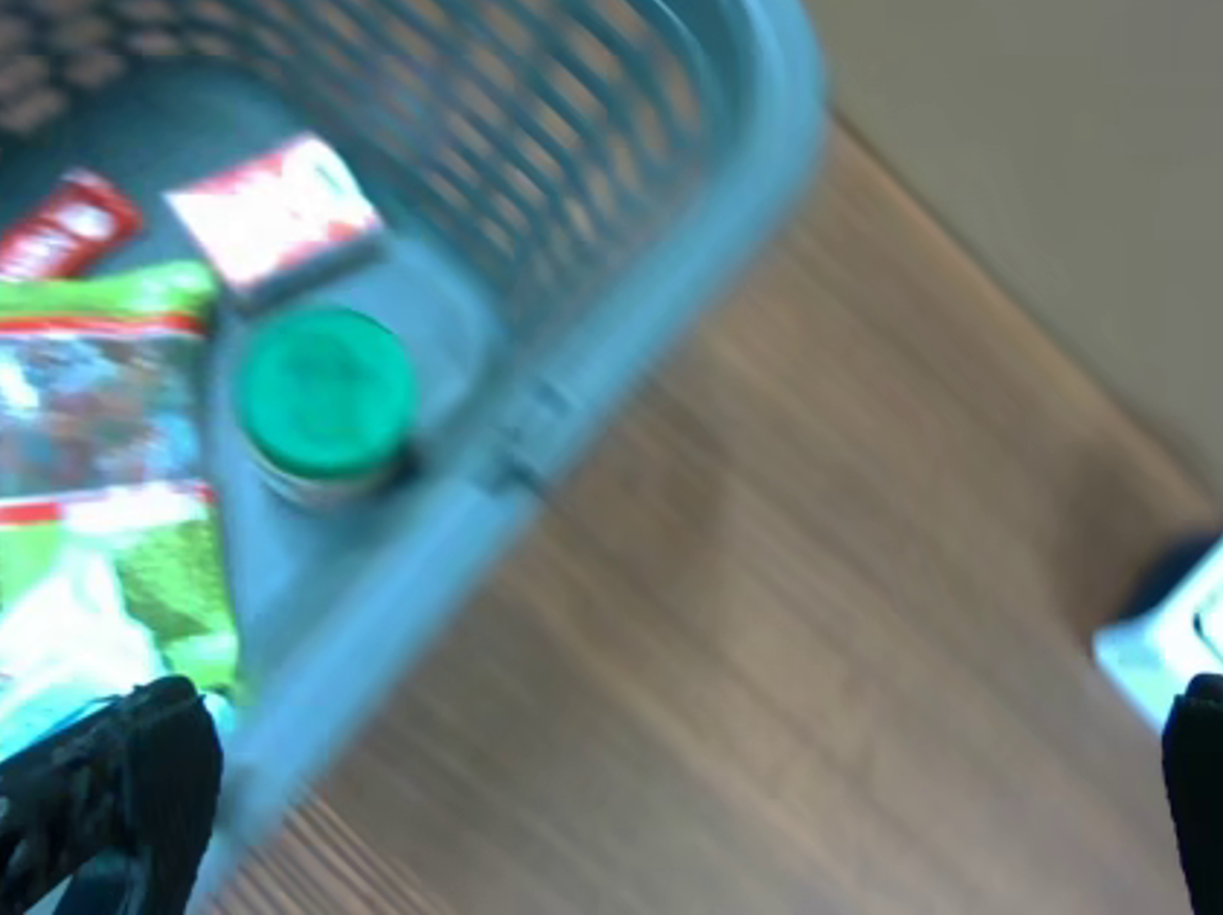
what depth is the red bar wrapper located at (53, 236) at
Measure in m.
0.405 meters
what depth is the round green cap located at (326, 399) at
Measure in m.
0.359 meters
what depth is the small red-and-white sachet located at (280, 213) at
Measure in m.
0.436 meters
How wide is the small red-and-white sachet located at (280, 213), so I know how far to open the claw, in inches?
2.9 inches
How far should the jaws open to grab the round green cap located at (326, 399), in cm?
6.5 centimeters
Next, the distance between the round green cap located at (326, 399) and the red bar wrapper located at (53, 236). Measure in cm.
16.2 centimeters
